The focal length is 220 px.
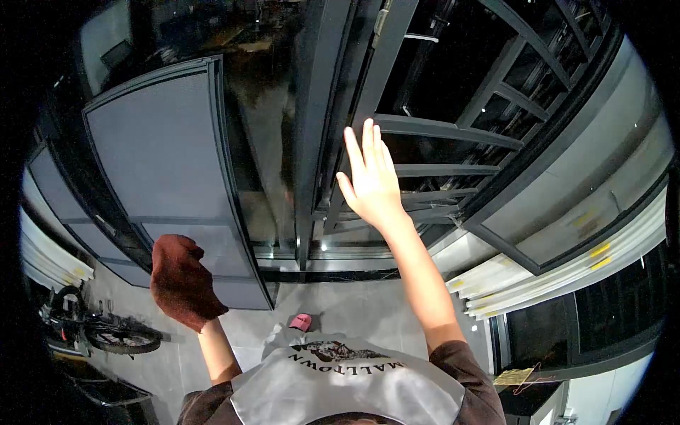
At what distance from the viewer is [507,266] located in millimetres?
1012

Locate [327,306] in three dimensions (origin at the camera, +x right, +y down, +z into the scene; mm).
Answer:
(-153, 548, 1271)

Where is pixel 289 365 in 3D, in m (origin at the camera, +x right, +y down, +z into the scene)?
(-0.078, 0.183, 0.216)

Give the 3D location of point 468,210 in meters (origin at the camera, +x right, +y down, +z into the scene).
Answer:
(0.440, -0.032, 0.736)

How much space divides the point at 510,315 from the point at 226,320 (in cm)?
201.5

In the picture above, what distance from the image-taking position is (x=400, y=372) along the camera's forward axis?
0.225 meters

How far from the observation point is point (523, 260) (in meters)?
0.720

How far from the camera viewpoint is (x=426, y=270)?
0.312 meters

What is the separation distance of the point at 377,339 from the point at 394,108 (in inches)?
53.50

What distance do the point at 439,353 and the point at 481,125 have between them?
0.675 metres

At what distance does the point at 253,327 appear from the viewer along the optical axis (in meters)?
1.105

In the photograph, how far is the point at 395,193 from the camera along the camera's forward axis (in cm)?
31.1

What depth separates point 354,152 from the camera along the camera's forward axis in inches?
11.43

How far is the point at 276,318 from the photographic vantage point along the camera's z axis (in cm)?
118.4

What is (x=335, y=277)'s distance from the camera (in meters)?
1.342
